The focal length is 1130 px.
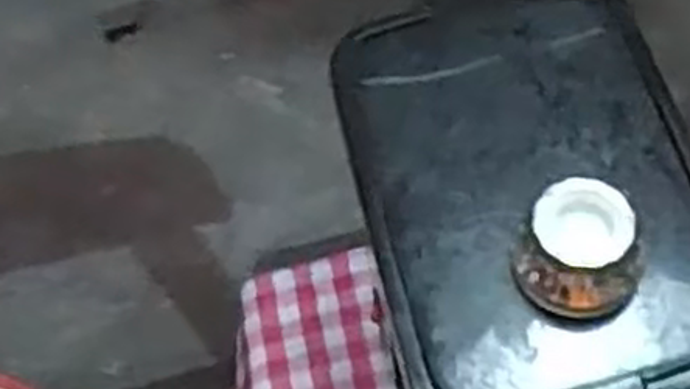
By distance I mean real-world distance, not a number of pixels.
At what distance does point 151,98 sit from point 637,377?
0.301m

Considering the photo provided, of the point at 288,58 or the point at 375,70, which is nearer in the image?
the point at 375,70

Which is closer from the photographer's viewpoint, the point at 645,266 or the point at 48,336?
the point at 645,266

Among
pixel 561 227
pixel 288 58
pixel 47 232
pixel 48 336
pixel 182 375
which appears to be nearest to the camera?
pixel 561 227

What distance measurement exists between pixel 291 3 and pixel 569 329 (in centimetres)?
23.6

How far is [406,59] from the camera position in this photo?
1.562 ft

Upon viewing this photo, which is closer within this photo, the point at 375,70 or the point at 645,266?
the point at 645,266

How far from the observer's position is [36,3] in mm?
515

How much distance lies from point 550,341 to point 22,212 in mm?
354

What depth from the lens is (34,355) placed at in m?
0.762

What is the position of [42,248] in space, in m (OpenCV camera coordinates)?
(-0.173, 0.030, 0.681)

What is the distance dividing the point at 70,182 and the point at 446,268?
284mm

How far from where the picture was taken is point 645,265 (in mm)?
416

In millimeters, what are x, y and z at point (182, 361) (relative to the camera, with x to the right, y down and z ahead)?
(-114, 119, 835)

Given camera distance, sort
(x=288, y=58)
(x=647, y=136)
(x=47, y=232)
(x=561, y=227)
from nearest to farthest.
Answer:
(x=561, y=227), (x=647, y=136), (x=288, y=58), (x=47, y=232)

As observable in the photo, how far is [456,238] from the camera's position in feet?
1.422

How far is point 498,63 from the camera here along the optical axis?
0.466m

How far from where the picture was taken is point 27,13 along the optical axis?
519 millimetres

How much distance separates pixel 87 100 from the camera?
58.1cm

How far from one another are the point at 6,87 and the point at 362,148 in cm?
19.5

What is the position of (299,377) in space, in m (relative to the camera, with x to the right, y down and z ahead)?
(-0.026, 0.106, 0.676)

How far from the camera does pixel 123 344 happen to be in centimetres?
80.0

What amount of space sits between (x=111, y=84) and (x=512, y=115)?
220mm
